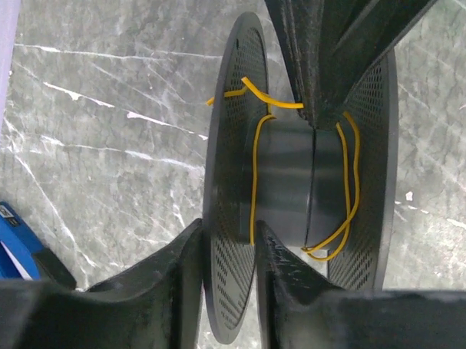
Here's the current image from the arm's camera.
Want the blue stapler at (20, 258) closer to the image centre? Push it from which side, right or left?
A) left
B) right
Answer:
A
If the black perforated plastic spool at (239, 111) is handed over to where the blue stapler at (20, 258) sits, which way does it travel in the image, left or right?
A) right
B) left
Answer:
B
